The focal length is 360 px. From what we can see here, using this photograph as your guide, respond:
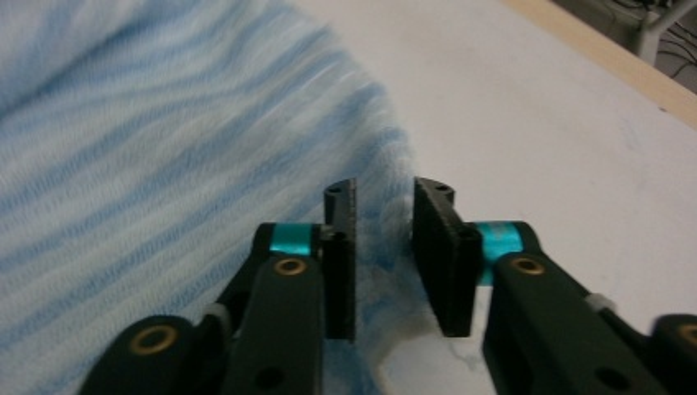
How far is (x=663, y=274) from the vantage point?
0.148m

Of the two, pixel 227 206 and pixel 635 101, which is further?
pixel 635 101

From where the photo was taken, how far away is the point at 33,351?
0.092 m

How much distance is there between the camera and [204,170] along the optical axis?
12.4 centimetres

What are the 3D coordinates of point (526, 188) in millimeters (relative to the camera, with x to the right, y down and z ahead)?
(76, -4, 152)

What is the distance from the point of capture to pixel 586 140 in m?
0.173

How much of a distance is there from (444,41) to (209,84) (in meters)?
0.117

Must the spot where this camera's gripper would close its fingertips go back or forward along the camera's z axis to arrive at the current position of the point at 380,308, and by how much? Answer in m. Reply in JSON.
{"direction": "back", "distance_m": 0.023}

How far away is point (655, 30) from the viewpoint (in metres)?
1.363

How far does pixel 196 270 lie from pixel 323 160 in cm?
5.1

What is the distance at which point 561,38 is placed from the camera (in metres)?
0.206

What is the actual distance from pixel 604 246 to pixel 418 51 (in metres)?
0.119

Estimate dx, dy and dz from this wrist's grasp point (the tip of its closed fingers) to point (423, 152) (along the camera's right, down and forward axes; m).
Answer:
(0.022, -0.025, 0.036)

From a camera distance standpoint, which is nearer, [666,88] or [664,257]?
[664,257]

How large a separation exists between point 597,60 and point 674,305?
139mm

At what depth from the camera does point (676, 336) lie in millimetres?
50

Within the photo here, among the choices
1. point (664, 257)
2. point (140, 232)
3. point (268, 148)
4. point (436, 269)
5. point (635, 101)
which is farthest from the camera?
point (635, 101)

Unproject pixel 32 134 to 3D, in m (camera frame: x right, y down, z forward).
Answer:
(-0.104, -0.021, 0.116)

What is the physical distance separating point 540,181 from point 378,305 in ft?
0.347

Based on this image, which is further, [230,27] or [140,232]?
[230,27]

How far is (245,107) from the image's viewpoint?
0.454 ft

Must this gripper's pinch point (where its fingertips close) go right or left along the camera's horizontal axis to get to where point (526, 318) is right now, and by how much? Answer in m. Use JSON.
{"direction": "right", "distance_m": 0.018}

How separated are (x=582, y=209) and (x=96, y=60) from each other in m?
0.205

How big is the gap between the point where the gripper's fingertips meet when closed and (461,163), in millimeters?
57

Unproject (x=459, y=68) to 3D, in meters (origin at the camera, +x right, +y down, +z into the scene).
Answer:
(0.055, -0.063, 0.176)

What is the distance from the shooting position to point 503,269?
64mm

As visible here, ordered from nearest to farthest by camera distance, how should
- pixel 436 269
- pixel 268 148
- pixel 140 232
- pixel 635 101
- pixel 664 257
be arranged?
pixel 436 269 → pixel 140 232 → pixel 268 148 → pixel 664 257 → pixel 635 101
